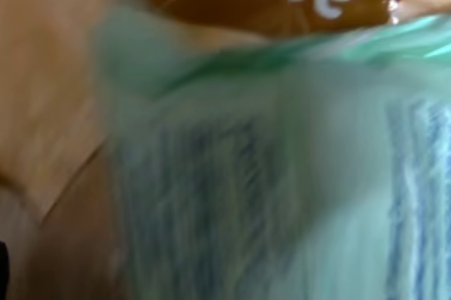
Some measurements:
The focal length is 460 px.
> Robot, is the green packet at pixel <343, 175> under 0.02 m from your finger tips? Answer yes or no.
No.
